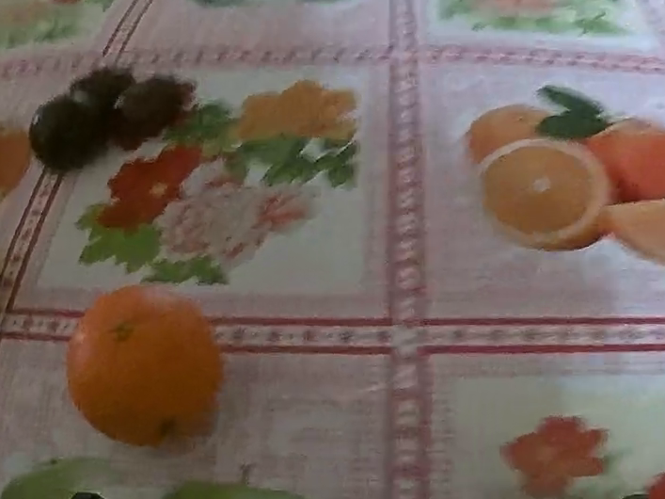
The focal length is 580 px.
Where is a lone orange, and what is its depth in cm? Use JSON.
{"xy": [145, 364], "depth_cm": 11.5}
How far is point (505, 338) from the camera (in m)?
0.146
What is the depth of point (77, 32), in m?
0.217
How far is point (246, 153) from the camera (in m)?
0.180
